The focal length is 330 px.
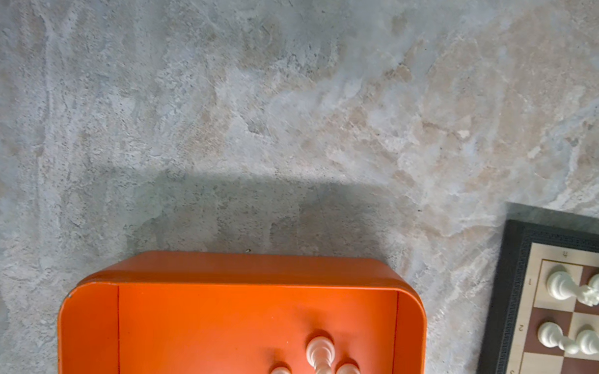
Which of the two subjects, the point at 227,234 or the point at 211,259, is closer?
the point at 211,259

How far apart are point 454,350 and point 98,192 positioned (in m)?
0.261

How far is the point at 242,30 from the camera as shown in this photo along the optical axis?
0.222m

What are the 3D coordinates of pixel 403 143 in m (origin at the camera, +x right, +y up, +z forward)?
(0.071, 0.027, 0.222)

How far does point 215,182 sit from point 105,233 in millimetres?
75

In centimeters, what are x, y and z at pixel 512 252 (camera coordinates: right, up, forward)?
(14.7, -4.2, 21.1)

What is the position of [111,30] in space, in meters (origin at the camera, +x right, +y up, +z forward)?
(-0.110, 0.086, 0.222)

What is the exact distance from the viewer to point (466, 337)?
0.730ft

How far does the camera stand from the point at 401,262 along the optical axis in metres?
0.223

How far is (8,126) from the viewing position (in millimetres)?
223

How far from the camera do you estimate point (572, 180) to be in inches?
8.72

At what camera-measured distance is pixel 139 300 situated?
0.722 feet

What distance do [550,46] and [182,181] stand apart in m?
0.262

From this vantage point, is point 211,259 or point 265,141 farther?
point 265,141

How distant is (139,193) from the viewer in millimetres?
223

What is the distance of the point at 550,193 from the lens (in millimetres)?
222

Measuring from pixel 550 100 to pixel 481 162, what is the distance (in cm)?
6.3

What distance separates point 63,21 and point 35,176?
0.287 ft

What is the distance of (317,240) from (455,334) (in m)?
0.121

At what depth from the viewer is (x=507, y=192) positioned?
22.2 cm
